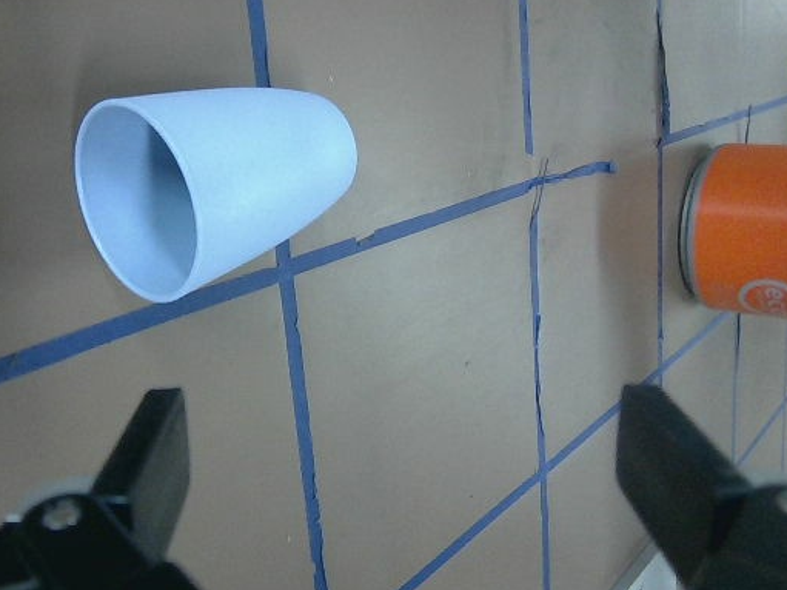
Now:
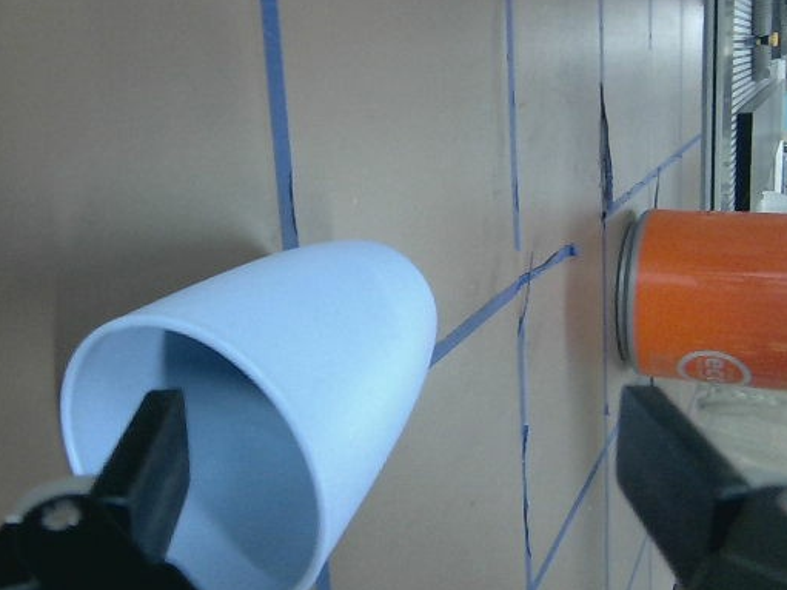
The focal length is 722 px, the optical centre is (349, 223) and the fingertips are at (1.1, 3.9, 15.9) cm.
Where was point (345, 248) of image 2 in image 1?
[280, 91]
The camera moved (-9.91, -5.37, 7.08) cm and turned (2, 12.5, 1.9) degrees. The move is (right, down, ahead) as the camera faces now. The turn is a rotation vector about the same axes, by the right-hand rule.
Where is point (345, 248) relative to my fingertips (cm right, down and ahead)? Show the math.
Match in image 1: (280, 91)
Lens distortion: small
Without the rotation = (280, 91) rotated by (-2, -12.5, -1.9) degrees = (112, 117)
Parallax in x = 112 - 345 = -233 px
Pixels from centre = 112 - 349 = -237 px
Depth = (focal length * move right - pixels from centre * move ahead) / parallax = (722 * (-9.91) - (-237) * 7.08) / (-233) = (-7155.02 - (-1677.96)) / (-233) = -5477.06 / (-233) = 23.5 cm
Right of the camera = (x - centre x) * depth / focal length = (345 - 349) * 23.5 / 722 = -0.1 cm
Down from the camera = (y - centre y) * depth / focal length = (248 - 223) * 23.5 / 722 = 0.8 cm
Offset = (right, down, depth) - fingertips = (-0.1, 0.8, 23.5) - (1.1, 3.9, 15.9) = (-1.2, -3.1, 7.6) cm
Between the fingers? no
